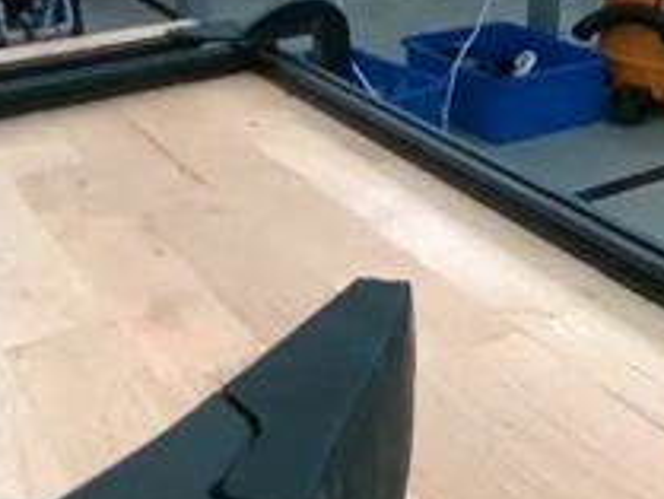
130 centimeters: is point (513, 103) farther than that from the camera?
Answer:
yes
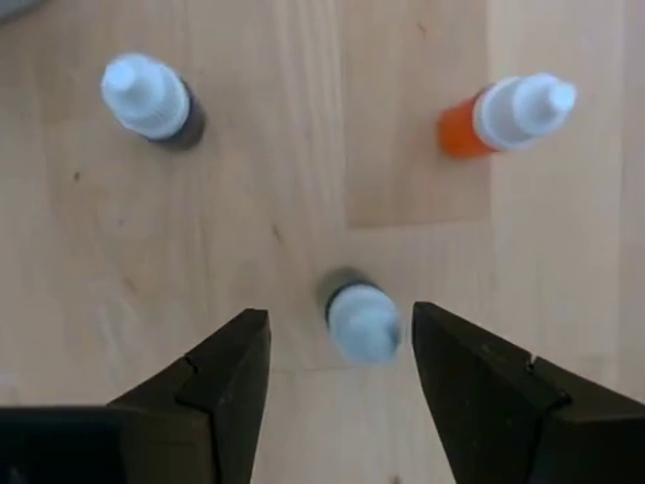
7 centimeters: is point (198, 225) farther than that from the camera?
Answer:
yes
